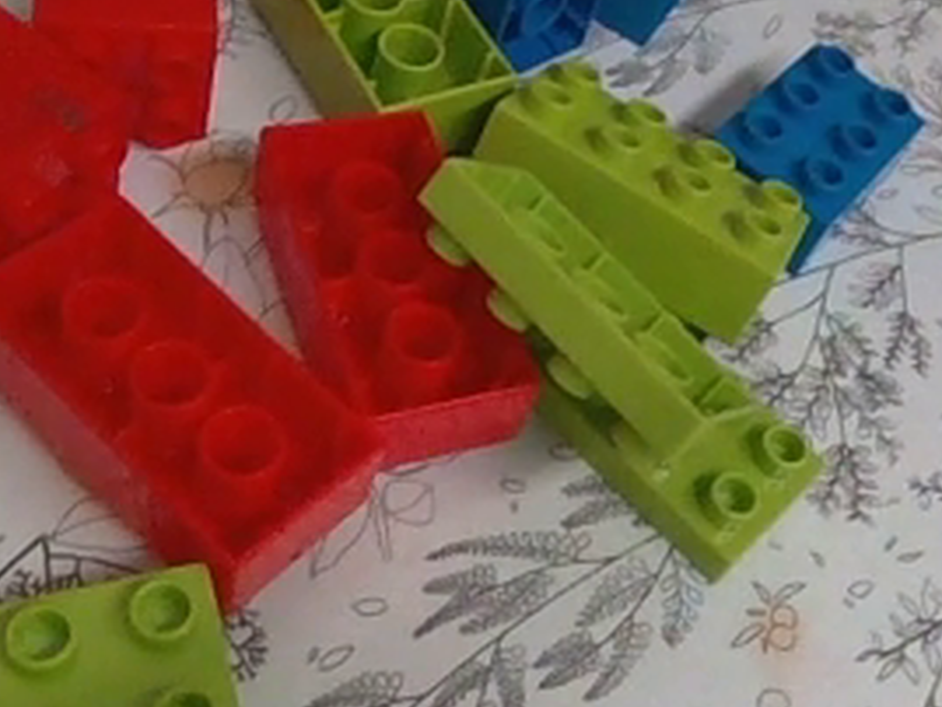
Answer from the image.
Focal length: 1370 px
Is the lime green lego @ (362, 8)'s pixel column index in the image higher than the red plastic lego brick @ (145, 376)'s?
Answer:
Yes
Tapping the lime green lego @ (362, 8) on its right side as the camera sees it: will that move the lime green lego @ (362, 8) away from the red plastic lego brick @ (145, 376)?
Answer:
No
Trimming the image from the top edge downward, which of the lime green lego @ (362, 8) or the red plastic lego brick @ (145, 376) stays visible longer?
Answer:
The red plastic lego brick
